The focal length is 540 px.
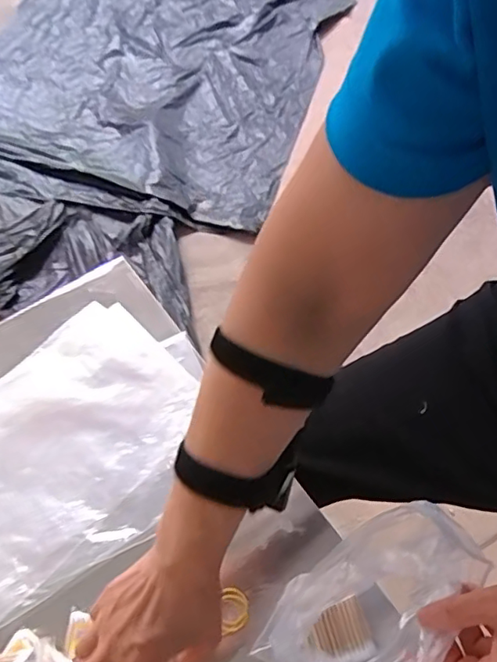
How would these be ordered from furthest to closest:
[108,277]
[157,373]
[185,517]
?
1. [108,277]
2. [157,373]
3. [185,517]

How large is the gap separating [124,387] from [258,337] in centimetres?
29.9

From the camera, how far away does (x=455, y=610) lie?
0.282m

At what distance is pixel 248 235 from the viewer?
1.225m

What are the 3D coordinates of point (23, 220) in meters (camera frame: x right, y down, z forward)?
(-0.458, -0.209, 1.286)

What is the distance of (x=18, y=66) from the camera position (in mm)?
1518

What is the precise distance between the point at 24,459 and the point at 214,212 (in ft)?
2.675

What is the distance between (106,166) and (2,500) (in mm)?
957

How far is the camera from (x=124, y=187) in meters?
1.290

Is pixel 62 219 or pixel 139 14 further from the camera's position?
pixel 139 14

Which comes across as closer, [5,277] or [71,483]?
[71,483]

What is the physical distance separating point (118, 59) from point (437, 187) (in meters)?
1.426

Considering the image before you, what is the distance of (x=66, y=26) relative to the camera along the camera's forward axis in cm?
156.3

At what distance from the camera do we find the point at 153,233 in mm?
1219

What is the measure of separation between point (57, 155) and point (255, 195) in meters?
0.448

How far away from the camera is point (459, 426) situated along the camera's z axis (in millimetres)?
497

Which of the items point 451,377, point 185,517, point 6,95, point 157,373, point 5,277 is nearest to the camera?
point 185,517

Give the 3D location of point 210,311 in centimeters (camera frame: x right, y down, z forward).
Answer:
(-7.1, -2.7, 114.6)

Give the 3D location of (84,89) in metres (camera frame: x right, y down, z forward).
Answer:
(-0.361, -0.530, 1.461)

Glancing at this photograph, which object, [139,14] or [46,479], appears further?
[139,14]

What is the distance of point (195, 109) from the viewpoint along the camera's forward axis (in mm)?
1397

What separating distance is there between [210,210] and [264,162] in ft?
0.561

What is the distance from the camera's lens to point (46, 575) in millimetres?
468
